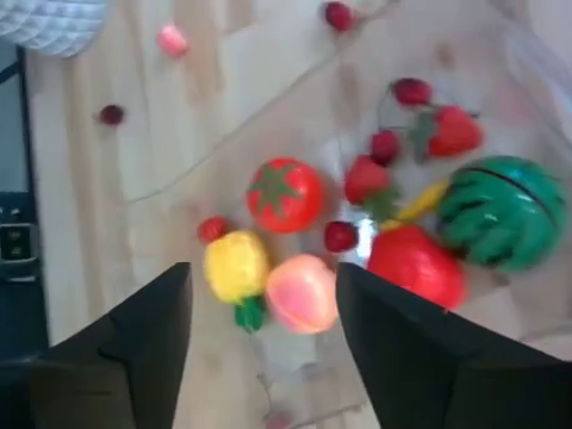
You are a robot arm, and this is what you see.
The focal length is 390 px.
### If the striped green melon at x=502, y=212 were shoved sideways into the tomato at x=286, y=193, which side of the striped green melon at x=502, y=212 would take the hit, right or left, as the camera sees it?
left

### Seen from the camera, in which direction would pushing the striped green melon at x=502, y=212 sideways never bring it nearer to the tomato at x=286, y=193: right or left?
right

